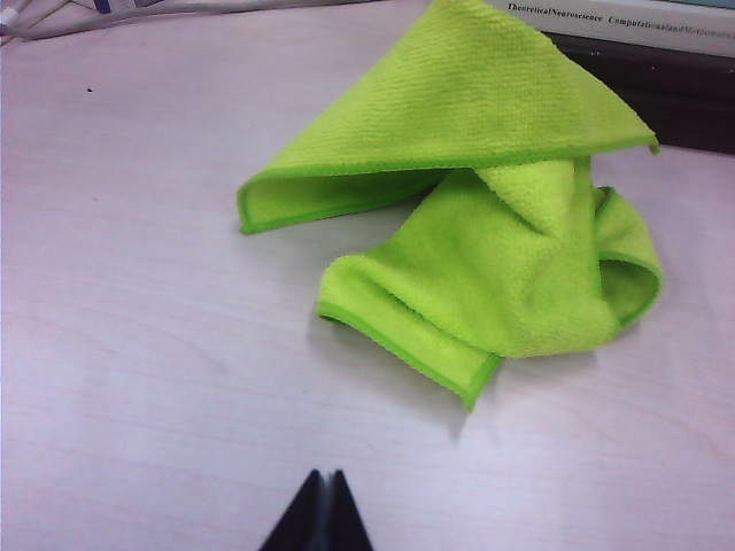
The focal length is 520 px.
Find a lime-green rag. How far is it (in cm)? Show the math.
Pixel: (519, 261)
Edges: (354, 86), (602, 342)
Apparent size = √((602 − 354)² + (342 − 86)²) = 356 px
Real size ≈ 14.5 cm
Depth = focal length × real size ÷ apparent size = 520 × 14.5 ÷ 356 = 21.2 cm
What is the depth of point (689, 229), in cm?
28.5
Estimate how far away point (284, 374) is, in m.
0.21
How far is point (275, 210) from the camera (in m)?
0.27
